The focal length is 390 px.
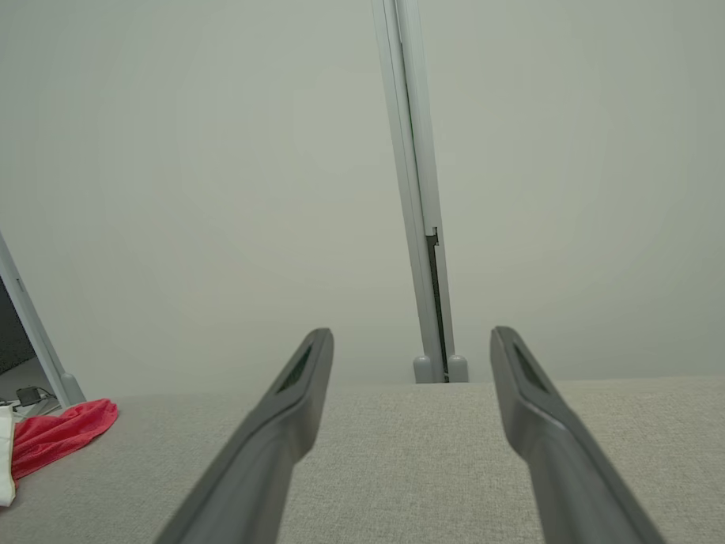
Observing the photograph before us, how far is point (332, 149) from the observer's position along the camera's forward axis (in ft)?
2.383

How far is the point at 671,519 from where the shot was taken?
8.36 inches

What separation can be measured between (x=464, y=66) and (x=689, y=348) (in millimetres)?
630

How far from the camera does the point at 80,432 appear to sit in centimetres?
47.6

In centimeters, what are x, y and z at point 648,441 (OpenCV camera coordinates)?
(23.4, 13.8, 28.3)

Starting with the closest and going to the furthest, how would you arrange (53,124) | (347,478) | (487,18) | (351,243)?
(347,478) → (487,18) → (351,243) → (53,124)

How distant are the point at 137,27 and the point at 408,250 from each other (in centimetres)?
63.0

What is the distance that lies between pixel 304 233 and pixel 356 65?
0.308 metres

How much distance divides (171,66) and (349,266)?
47.9 cm

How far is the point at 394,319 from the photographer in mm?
786

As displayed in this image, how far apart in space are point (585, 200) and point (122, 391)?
3.814 ft

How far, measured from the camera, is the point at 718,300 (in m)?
0.599

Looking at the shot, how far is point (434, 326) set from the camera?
0.770 m

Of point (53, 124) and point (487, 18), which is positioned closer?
point (487, 18)

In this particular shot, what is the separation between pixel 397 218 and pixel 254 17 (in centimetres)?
40.7

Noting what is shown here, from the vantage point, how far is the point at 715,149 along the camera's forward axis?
0.549m

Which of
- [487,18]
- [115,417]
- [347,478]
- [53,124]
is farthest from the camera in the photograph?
[53,124]

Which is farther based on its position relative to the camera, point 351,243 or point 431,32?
point 351,243

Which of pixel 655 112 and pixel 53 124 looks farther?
pixel 53 124

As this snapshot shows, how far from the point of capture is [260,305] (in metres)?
0.863

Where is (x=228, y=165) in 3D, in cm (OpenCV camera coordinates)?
(-25.3, -20.1, 79.0)

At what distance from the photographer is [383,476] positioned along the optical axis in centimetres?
30.5

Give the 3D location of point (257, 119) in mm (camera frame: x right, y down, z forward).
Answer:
(-188, -274, 749)
